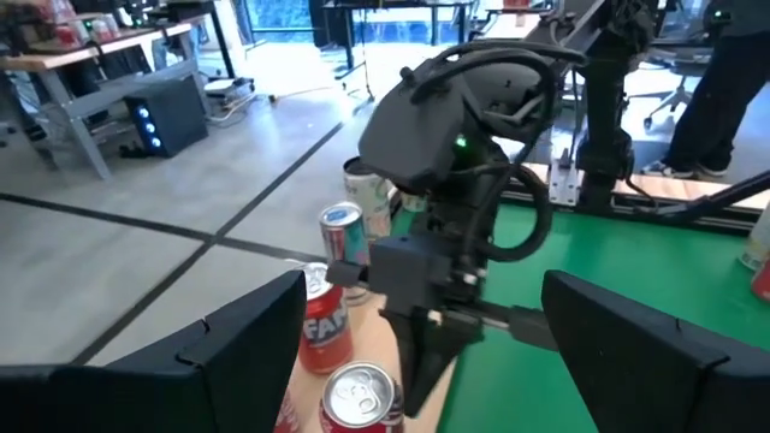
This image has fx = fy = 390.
Considering only the image's vertical axis, to reach the red cola can @ (362, 401), which way does the slim can @ (367, 185) need to move?
[a] up
[b] down
-> [b]
Is the claw currently positioned right of the red cola can @ (362, 401)?
[a] No
[b] Yes
-> [b]
Name the horizontal side of the gripper, as seen in the picture, where the slim can @ (367, 185) is.
[a] right
[b] left
-> [b]
Compared with the slim can @ (367, 185), is the red cola can @ (362, 401) farther from the camera or closer to it?
[a] farther
[b] closer
-> [b]
